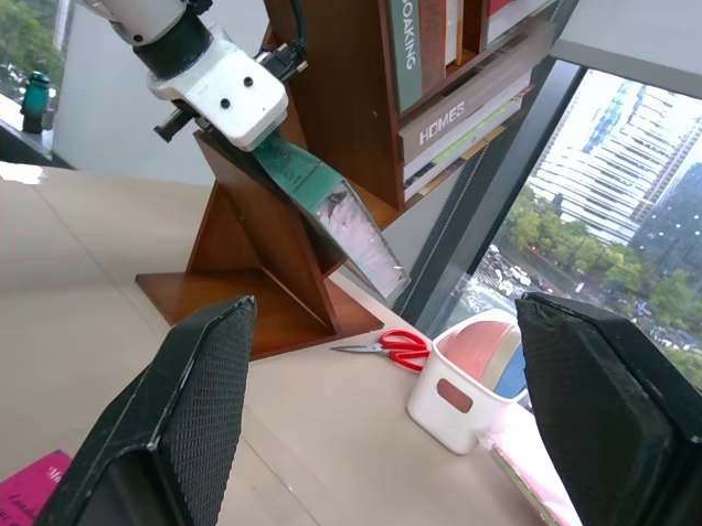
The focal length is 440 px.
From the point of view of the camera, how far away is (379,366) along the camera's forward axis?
0.57 metres

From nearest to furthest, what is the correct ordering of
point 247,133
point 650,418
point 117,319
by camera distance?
point 650,418
point 247,133
point 117,319

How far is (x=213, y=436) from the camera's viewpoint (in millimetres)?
73

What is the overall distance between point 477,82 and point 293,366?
14.07 inches

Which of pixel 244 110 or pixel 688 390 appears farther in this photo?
pixel 244 110

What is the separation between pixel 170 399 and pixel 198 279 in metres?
0.49

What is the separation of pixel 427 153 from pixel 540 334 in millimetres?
389

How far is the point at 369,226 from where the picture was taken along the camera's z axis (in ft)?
1.11

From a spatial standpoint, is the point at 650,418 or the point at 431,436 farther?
the point at 431,436

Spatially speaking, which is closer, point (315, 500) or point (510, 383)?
point (315, 500)

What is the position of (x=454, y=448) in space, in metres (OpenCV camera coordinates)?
(0.112, 0.201, 0.470)

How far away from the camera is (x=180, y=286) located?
19.43 inches

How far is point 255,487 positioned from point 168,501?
0.29 meters

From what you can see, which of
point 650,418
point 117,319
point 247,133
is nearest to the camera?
point 650,418

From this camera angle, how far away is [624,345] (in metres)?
0.07

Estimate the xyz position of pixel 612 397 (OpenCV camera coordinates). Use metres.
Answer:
(0.040, 0.020, 0.066)

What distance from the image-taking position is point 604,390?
0.222ft

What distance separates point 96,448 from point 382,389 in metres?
0.49

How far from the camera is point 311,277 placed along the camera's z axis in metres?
0.47

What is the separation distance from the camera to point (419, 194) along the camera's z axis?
1.650ft

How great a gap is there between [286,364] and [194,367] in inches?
16.59

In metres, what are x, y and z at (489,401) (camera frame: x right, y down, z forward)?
(0.140, 0.141, 0.441)

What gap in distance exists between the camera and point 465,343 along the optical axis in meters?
0.56
